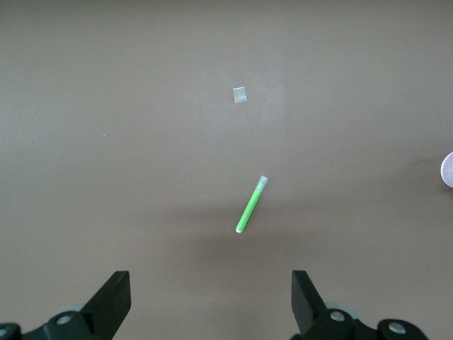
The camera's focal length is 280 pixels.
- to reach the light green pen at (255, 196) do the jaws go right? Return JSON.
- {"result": true}
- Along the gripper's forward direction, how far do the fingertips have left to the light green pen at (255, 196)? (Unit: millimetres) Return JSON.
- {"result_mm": 407}
